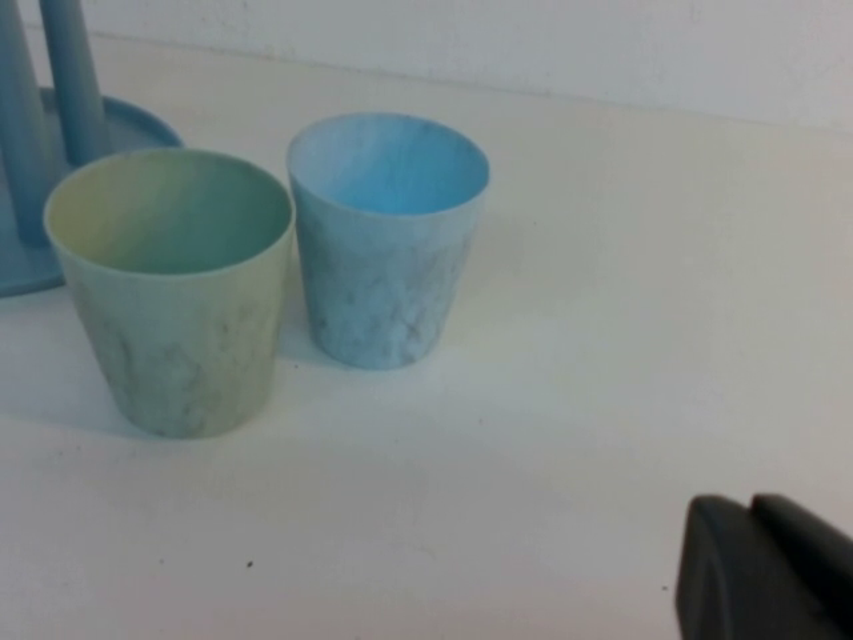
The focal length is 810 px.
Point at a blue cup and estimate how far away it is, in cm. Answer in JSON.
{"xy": [389, 186], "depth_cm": 35.2}
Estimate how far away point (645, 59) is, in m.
0.557
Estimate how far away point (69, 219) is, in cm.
27.5
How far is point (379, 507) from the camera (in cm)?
30.0
